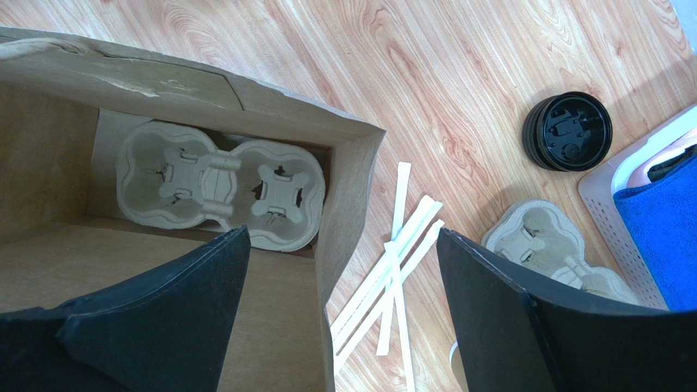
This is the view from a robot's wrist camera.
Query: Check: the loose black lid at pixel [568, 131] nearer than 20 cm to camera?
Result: No.
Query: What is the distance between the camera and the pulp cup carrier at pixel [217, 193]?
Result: 37.3 cm.
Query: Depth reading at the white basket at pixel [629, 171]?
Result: 34.4 cm.
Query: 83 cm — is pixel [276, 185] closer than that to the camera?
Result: Yes.
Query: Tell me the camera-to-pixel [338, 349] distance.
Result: 43.2 cm.
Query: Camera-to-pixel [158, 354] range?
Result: 7.8 cm.
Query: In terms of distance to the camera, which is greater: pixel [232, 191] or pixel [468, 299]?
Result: Pixel [232, 191].
